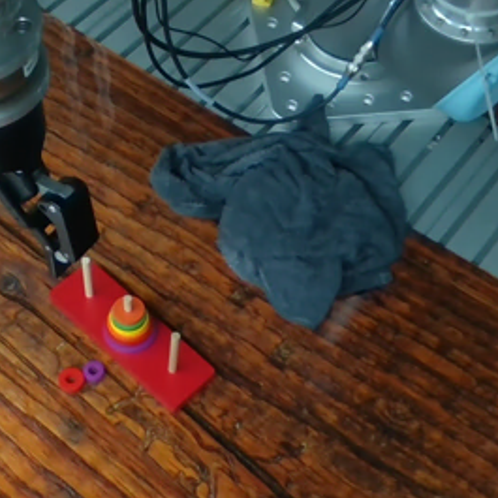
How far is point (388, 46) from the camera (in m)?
0.912
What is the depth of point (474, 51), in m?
0.837
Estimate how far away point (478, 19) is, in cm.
81.1
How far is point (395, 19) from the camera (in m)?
0.894
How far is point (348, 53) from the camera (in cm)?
98.2
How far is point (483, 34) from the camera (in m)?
0.822
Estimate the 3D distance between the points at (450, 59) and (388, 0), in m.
0.098
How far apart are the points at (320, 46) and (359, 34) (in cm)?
6.9
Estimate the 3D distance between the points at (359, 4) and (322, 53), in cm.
9.3
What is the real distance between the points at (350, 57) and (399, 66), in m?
0.084
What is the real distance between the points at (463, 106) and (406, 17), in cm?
10.8
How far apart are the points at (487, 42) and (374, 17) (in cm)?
13.1
